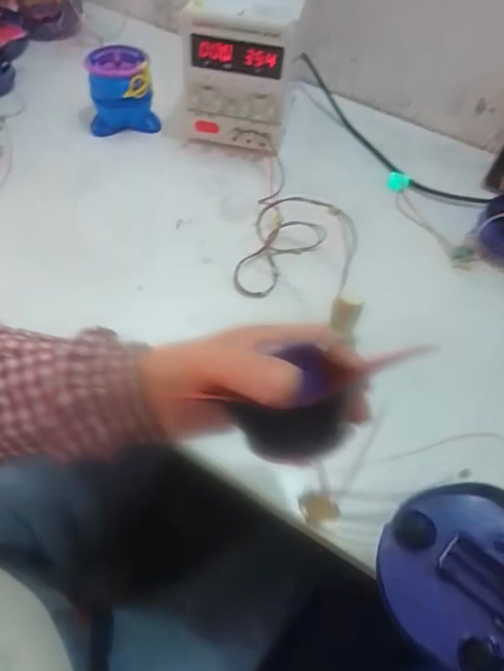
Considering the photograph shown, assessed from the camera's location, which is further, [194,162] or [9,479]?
[194,162]

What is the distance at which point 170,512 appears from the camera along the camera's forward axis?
694mm

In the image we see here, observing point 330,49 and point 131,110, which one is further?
point 330,49

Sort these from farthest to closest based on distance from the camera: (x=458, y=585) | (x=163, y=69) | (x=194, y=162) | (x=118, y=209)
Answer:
(x=163, y=69) > (x=194, y=162) > (x=118, y=209) > (x=458, y=585)

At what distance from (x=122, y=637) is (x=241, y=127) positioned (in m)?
0.608

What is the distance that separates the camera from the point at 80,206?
57.4 cm

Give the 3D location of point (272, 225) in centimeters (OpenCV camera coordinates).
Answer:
(2.0, -12.6, 56.6)

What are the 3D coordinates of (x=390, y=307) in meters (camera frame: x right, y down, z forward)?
(0.150, -0.028, 0.537)

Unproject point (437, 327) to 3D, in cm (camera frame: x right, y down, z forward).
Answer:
(19.4, -0.6, 51.8)

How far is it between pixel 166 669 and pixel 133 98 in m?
0.665

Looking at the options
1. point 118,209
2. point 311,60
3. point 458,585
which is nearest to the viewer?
point 458,585

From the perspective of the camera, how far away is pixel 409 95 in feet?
2.327

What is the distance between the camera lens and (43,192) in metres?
0.581

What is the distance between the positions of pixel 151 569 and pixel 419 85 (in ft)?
2.556

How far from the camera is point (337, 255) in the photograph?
21.80 inches

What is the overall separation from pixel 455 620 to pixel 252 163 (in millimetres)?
555

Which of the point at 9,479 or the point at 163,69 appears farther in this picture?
the point at 163,69

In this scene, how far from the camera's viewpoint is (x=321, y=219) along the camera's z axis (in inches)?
21.55

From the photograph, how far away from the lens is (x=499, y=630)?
0.269 m

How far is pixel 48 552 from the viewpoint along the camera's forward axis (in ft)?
1.595

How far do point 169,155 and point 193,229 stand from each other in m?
0.141

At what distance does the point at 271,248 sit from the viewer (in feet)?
1.797

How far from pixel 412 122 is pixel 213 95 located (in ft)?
0.992
